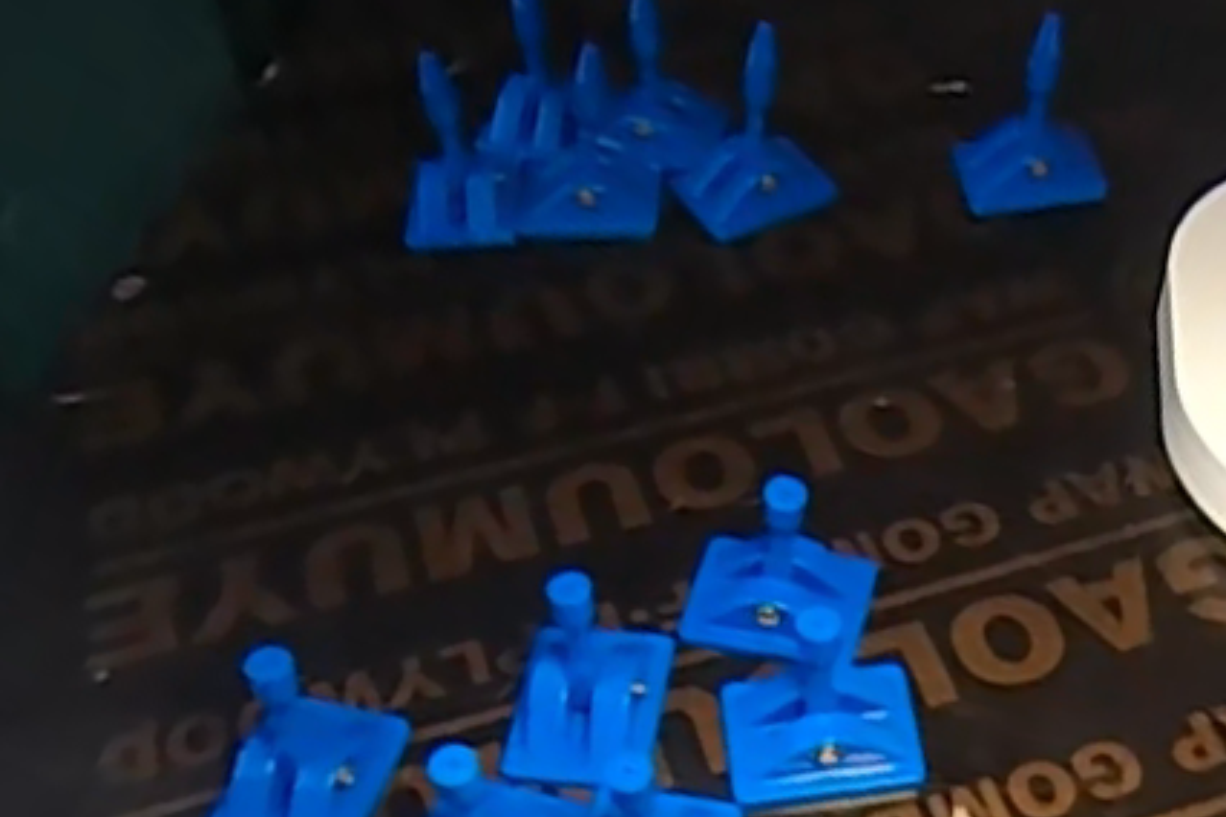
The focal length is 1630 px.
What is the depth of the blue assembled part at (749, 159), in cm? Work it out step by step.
Endpoints: (757, 25), (826, 205)
Physical span ≈ 6.0 cm
Span in the image = √((826 − 757)² + (205 − 25)²) = 193 px
Depth = focal length × physical span ÷ span in the image = 1630 × 6.0 ÷ 193 = 50.7 cm
